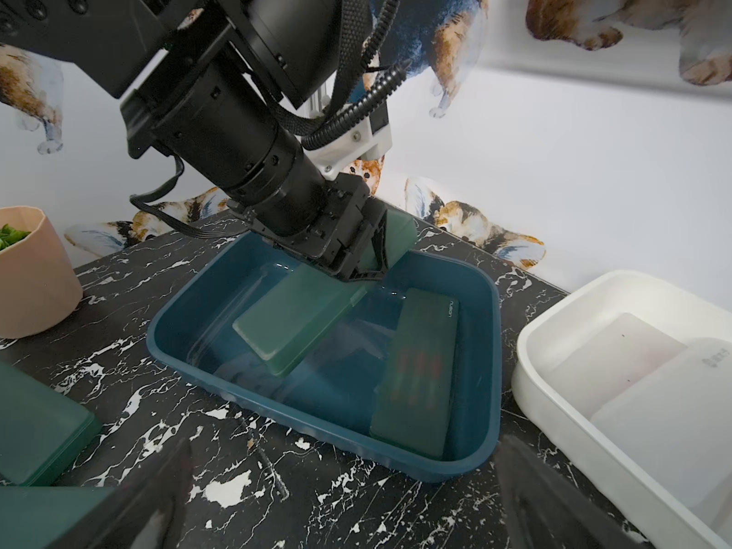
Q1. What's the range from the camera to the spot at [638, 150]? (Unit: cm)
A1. Its depth is about 39.3 centimetres.

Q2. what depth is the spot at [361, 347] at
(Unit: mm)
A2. Estimated at 383 millimetres.

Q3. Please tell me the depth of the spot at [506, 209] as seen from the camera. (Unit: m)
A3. 0.532 metres from the camera.

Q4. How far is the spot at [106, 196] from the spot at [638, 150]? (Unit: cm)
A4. 79.5 centimetres

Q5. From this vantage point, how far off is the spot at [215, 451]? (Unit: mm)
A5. 292 millimetres from the camera.

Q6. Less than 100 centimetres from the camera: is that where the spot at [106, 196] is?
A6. yes

